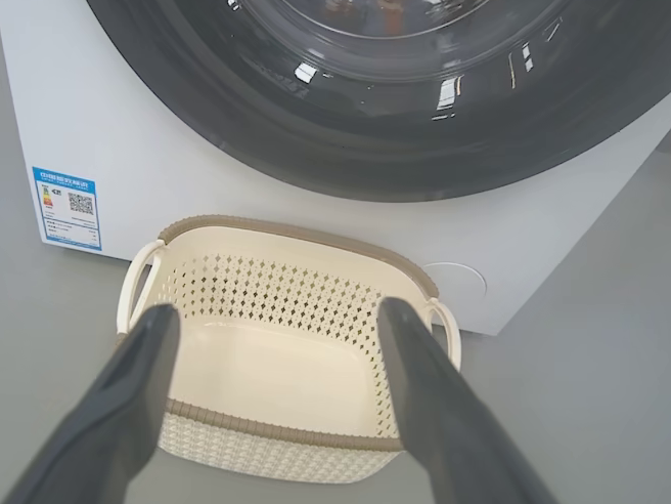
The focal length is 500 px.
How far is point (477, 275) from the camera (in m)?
0.542
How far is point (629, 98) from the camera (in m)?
0.349
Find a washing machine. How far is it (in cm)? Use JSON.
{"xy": [386, 57], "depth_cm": 39.5}
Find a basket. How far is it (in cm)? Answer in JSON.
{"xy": [276, 288], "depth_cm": 54.7}
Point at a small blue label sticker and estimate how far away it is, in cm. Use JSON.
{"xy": [68, 194], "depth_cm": 51.0}
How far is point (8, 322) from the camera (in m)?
0.505
